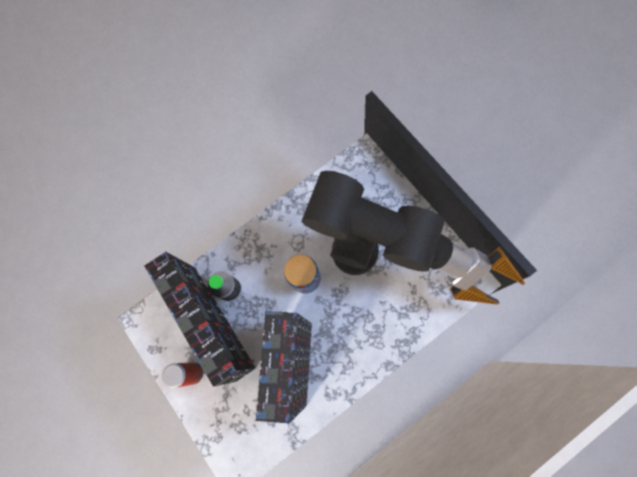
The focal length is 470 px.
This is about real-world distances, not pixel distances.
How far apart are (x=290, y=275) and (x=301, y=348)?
18.2cm

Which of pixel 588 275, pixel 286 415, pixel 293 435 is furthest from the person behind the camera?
pixel 588 275

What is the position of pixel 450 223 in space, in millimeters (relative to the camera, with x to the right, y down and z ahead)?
(329, -38, 1170)

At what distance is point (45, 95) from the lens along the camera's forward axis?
230.6 cm

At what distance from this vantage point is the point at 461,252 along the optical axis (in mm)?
900

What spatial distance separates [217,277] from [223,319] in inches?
5.02

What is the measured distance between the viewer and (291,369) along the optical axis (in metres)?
0.85

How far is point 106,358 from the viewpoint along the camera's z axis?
1.97m

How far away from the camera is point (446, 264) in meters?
0.89

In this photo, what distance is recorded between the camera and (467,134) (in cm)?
208.3

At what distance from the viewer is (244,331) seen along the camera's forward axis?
116.8cm

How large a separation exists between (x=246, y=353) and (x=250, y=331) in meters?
0.05

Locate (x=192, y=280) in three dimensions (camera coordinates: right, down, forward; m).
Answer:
(-0.293, 0.099, 1.092)

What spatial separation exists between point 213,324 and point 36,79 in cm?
202.0

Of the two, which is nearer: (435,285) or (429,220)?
(429,220)

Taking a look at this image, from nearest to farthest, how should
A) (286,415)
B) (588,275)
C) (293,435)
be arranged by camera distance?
(286,415), (293,435), (588,275)

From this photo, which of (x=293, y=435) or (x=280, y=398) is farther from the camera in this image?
(x=293, y=435)

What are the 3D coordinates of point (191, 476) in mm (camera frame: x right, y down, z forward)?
(-495, 930, 1830)

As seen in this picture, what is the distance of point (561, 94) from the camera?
6.867 ft

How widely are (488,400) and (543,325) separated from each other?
644 millimetres

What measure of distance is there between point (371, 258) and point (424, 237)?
12.85 inches

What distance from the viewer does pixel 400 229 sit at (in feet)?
2.76
